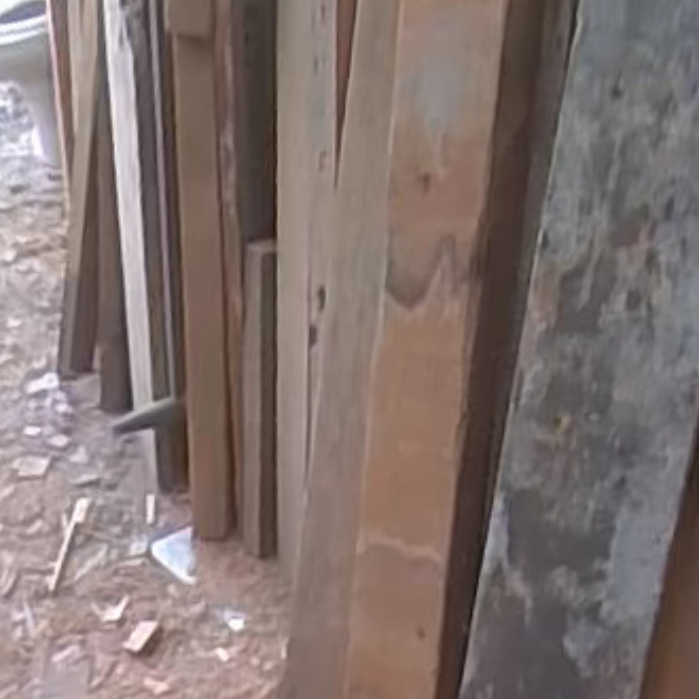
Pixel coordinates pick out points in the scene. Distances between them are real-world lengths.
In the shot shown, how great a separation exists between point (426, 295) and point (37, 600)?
94.1cm

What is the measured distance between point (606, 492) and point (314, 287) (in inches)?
25.11

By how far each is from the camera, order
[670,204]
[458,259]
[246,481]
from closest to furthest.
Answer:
[670,204] < [458,259] < [246,481]

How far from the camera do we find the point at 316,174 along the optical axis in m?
1.571

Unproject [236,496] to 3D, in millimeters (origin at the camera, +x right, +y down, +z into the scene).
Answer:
(-181, 240, 1973)

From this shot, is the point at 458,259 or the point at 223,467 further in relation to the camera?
the point at 223,467

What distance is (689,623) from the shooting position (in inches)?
44.01

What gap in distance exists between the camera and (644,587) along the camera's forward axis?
3.621 feet

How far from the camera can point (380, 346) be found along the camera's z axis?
4.369ft

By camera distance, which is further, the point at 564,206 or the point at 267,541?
the point at 267,541

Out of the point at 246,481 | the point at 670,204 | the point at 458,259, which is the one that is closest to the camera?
the point at 670,204

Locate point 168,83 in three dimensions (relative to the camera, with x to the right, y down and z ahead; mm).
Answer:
(-231, -343, 1667)

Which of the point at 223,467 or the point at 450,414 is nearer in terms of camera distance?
the point at 450,414

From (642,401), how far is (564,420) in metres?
0.078

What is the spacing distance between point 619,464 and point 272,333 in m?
0.774

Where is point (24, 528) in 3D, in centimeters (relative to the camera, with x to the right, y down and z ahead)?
(-52.9, 29.7, 203.9)

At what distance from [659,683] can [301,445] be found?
73.3cm

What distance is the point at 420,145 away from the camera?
1331 millimetres

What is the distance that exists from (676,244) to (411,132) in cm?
39.7

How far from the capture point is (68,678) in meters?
1.771

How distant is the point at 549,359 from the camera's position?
3.745 feet

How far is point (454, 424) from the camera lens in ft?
4.205

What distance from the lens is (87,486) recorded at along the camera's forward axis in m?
2.163
